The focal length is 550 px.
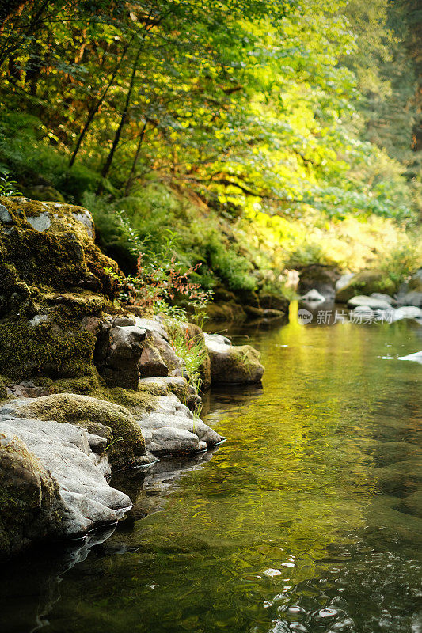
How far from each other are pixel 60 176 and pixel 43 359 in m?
7.44

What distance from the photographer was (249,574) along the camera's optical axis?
117 inches

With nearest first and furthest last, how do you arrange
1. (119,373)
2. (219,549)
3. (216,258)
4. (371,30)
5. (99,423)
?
1. (219,549)
2. (99,423)
3. (119,373)
4. (216,258)
5. (371,30)

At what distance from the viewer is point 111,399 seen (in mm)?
5250

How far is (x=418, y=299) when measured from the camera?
2606 centimetres

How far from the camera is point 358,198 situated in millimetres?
15156

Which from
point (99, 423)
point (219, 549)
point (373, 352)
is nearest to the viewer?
point (219, 549)

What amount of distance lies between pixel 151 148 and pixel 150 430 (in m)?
9.88

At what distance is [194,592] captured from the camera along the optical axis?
9.20 ft

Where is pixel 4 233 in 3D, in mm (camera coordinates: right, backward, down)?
(-1940, -5195, -777)

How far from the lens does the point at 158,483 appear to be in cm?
442

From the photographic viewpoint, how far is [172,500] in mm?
4055

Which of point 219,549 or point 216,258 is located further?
point 216,258

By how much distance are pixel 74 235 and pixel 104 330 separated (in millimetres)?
1056

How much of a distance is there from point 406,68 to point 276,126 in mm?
29154

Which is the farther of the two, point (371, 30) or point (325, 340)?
point (371, 30)

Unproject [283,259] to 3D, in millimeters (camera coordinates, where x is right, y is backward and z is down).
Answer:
(3354, -25766, -2672)

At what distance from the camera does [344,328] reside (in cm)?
1712

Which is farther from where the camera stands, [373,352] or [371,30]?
[371,30]

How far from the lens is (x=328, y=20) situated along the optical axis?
1310 cm

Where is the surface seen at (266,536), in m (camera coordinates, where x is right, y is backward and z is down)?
(0.35, -3.45, 1.37)

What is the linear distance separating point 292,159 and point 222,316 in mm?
5160

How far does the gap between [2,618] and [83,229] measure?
4149mm
